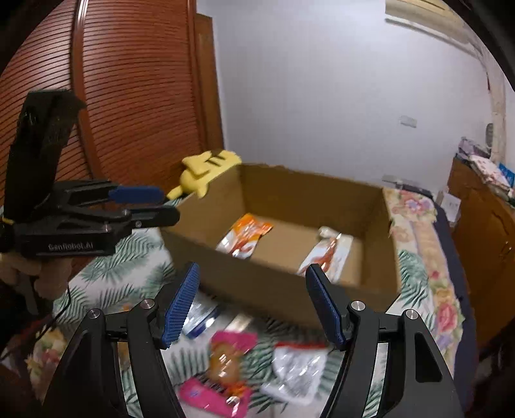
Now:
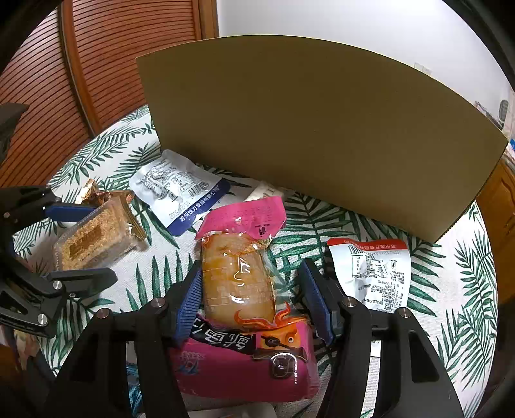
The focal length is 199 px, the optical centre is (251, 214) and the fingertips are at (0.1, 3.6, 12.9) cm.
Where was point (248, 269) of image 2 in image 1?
[229, 360]
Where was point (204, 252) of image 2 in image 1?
[212, 352]
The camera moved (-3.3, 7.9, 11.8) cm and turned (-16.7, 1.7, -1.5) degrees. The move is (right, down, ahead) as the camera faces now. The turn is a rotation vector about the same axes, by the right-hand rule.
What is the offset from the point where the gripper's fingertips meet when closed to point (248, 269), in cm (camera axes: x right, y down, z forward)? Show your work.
Match in image 1: (229, 360)
Lens distortion: too large to triangulate
Depth by eye ~ 10.0 cm
Right of the camera = (x - centre x) * depth / focal length = (248 - 251) * 10.0 / 199 = -0.2 cm
Down from the camera = (y - centre y) * depth / focal length = (269 - 214) * 10.0 / 199 = 2.8 cm
From the fingertips = (right, down, depth) - fingertips = (-0.2, 2.8, 10.0) - (0.1, 3.6, 12.9) = (-0.3, -0.8, -2.9) cm
Is that point where the fingertips would close? maybe
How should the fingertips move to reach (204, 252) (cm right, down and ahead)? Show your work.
Match in image 1: (212, 352)
Lens distortion: too large to triangulate
Depth by eye ~ 11.2 cm
Right of the camera ~ -2.8 cm
Down from the camera ~ 2.3 cm
From the fingertips = (right, down, depth) - fingertips = (-2.8, 2.3, 11.2) - (0.1, 3.6, 12.9) = (-2.9, -1.3, -1.7) cm
Is that point where the fingertips would close? maybe
